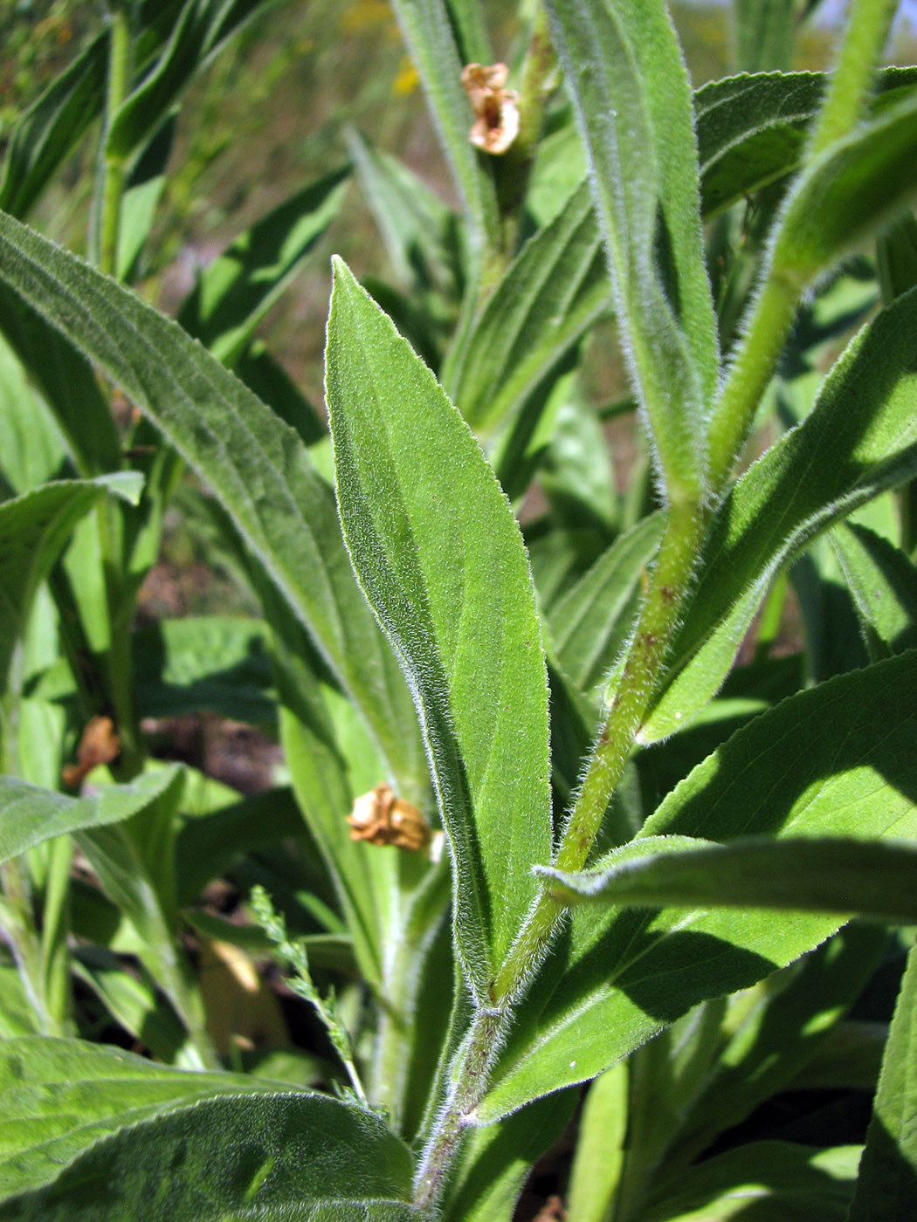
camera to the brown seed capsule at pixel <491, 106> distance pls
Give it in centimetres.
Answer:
20.5
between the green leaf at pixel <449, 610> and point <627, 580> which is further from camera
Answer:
point <627, 580>
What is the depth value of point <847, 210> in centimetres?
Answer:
11.9
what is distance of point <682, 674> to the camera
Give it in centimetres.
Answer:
14.3
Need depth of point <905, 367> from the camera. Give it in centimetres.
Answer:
13.9
